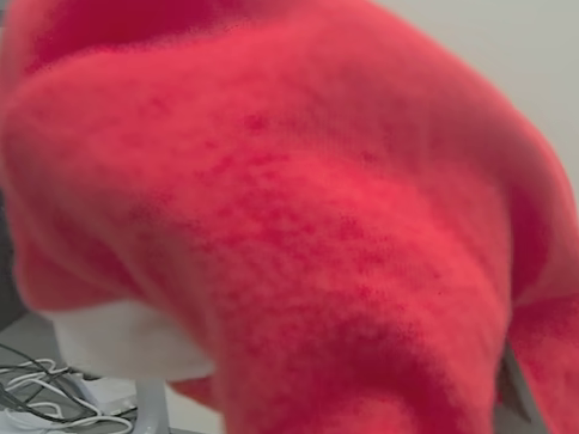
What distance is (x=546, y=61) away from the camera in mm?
647

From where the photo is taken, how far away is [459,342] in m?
0.064

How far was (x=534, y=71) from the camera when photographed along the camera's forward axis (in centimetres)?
65.4

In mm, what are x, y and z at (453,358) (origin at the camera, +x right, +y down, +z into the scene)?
(18, 16, 62)

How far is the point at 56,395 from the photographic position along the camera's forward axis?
1.260m

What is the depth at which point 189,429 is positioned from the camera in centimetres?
98.7

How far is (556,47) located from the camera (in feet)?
2.098

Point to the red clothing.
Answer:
[292, 260]

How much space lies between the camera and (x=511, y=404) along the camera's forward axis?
0.073 m

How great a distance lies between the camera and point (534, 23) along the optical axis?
2.116 feet
